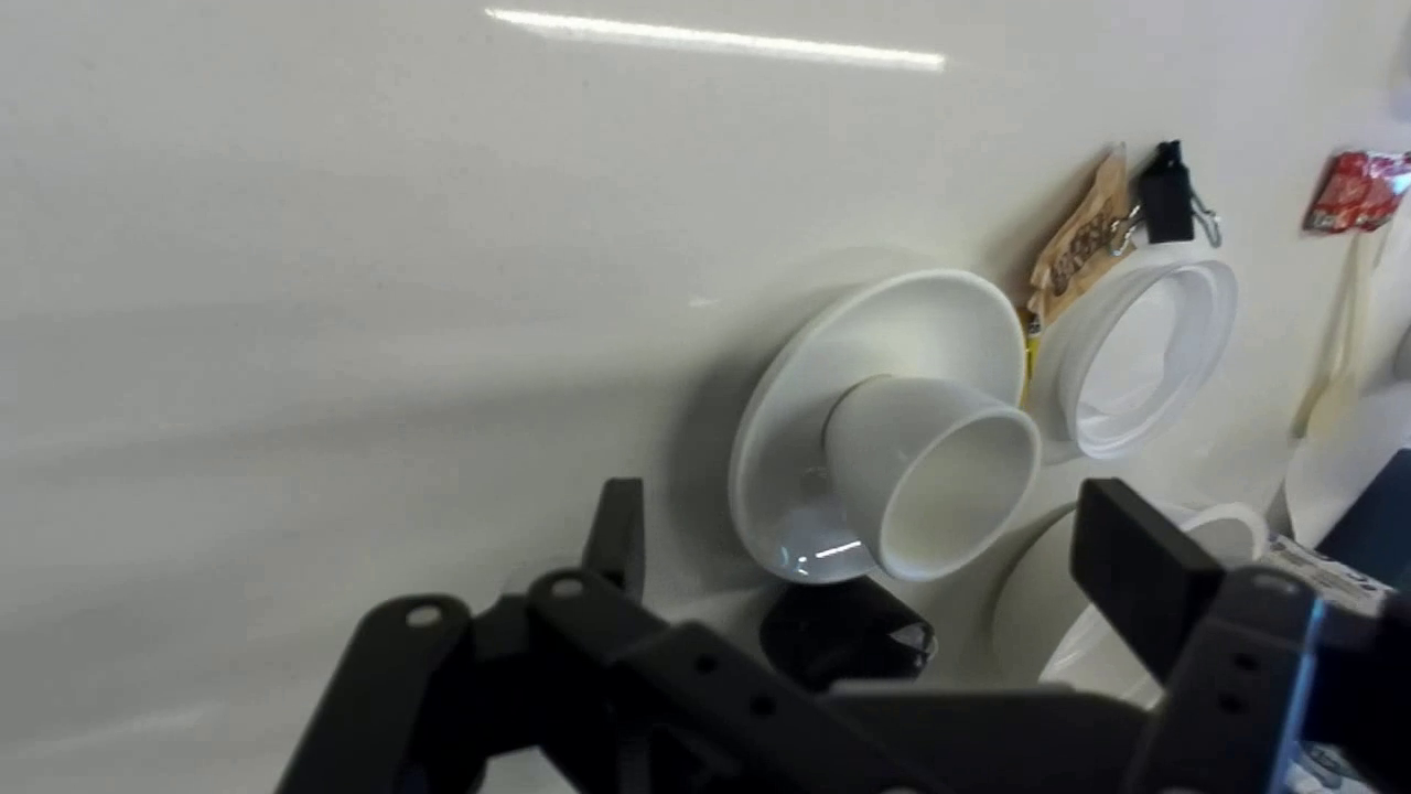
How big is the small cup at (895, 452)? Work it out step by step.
Real size: about 6.6 cm
Endpoints: (833, 411), (1004, 525)
Apparent size = sqrt((1004 - 833)^2 + (525 - 411)^2) = 206 px
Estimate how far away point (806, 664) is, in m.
0.285
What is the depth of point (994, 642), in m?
0.400
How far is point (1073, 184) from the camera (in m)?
0.281
